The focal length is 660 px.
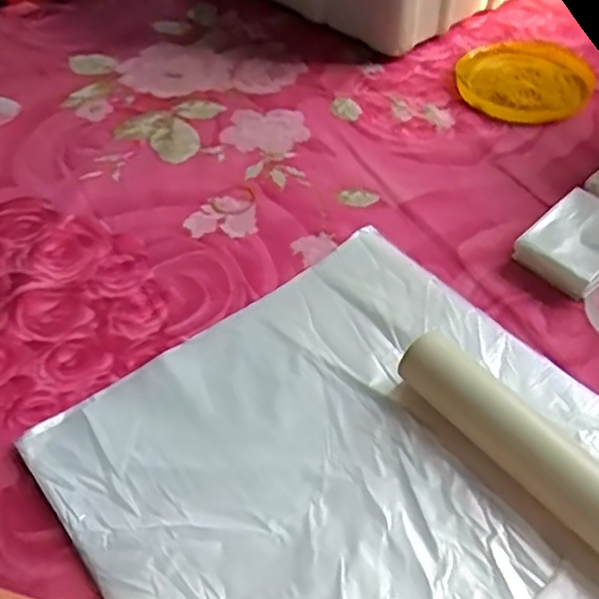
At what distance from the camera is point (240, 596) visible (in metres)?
0.356

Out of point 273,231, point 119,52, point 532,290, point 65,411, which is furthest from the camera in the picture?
point 119,52

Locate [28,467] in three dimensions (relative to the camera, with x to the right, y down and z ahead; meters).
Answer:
(-0.169, 0.104, 0.411)

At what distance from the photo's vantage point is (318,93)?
2.265 ft

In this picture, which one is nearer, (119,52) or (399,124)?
(399,124)

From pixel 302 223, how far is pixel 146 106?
24.8 centimetres

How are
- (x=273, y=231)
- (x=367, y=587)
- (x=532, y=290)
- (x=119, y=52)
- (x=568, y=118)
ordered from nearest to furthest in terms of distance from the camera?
(x=367, y=587)
(x=532, y=290)
(x=273, y=231)
(x=568, y=118)
(x=119, y=52)

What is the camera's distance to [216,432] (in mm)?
426

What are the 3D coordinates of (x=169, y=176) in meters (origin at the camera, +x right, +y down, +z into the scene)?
(-0.118, -0.112, 0.604)

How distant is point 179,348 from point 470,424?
0.207m

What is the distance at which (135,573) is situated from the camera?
0.366 m

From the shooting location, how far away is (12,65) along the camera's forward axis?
0.742 meters

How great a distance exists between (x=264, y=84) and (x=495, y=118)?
0.783 ft

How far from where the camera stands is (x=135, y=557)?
37.2cm

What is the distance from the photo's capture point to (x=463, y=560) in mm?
365

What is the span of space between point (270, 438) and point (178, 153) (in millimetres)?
320

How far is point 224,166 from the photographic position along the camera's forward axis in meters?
0.612

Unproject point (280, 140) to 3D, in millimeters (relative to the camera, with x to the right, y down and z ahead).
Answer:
(-18, -151, 635)

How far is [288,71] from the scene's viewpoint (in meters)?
0.719

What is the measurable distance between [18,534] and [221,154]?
0.374 meters

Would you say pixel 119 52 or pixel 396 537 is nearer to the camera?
pixel 396 537

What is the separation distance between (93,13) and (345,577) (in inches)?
28.93
